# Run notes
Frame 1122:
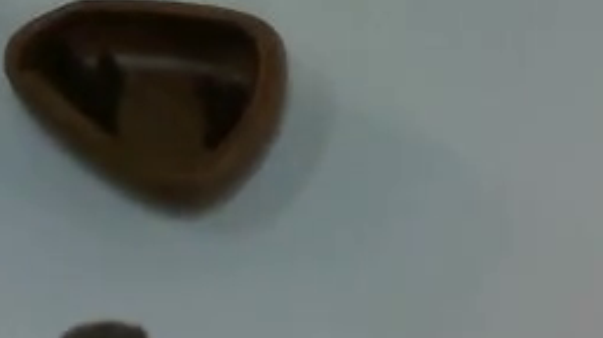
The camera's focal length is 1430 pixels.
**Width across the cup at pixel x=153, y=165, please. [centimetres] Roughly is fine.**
Approx. 9 centimetres

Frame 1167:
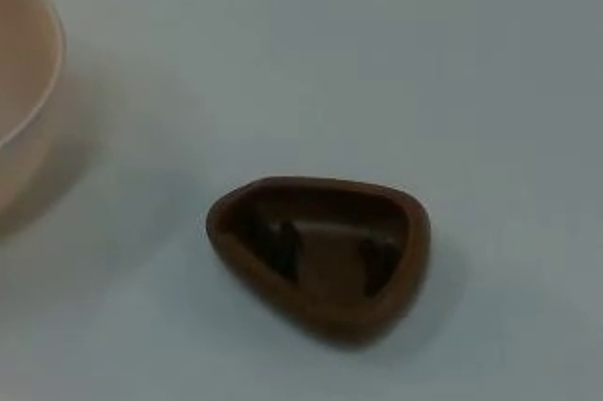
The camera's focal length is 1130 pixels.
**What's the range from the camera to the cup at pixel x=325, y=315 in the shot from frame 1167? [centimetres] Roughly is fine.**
Approx. 44 centimetres

